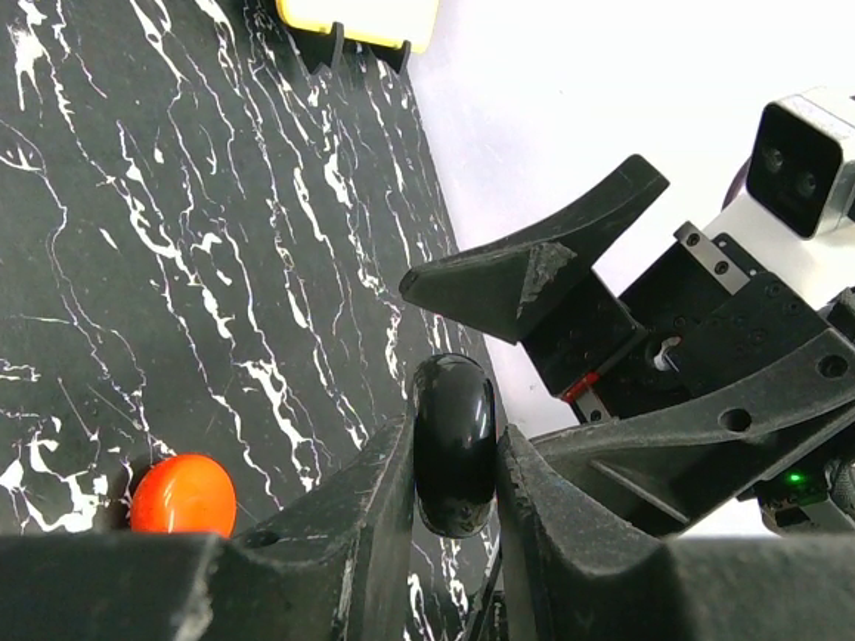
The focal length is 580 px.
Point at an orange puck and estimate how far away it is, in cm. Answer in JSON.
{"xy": [185, 494], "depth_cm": 24.7}
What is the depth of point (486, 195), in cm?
70.3
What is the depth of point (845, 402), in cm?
17.2
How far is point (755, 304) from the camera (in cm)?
21.2
